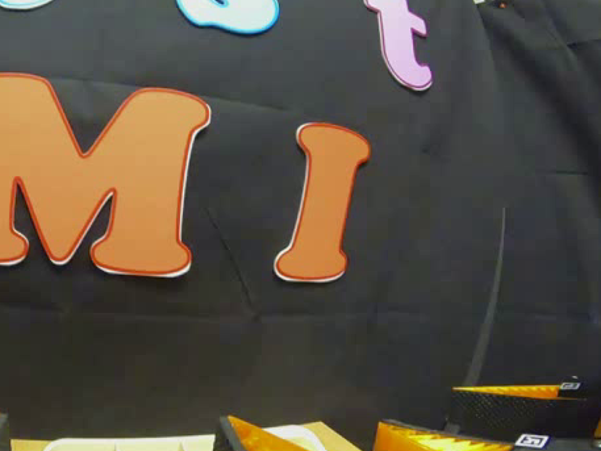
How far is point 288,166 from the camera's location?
73.0 cm

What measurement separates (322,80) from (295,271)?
15.58 inches

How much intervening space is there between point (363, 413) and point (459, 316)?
37.4 centimetres

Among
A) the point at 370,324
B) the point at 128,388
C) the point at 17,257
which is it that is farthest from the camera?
the point at 370,324

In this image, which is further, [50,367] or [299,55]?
[299,55]

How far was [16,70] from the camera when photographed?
484mm

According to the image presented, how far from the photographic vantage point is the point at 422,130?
91.0 centimetres

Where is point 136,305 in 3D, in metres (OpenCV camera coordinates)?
(-0.258, 0.147, 0.621)

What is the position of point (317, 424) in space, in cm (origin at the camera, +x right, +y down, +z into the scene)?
(7.6, 47.3, 83.6)

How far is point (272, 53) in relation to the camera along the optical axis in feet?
2.29

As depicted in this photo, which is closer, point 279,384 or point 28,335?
point 28,335

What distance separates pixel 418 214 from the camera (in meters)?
0.92

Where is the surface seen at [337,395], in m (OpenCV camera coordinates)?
(0.109, 0.401, 0.858)

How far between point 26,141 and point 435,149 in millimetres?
835

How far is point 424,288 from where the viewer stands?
3.141ft

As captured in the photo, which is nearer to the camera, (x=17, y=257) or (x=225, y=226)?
(x=17, y=257)

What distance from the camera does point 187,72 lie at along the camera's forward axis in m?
0.63

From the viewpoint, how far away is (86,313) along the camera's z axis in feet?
1.91

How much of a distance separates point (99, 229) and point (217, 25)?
44.2 cm

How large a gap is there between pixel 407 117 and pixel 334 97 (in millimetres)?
199

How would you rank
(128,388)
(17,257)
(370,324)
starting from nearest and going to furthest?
(17,257) → (128,388) → (370,324)

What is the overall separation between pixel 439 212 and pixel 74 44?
831mm

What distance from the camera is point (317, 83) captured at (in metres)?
0.75
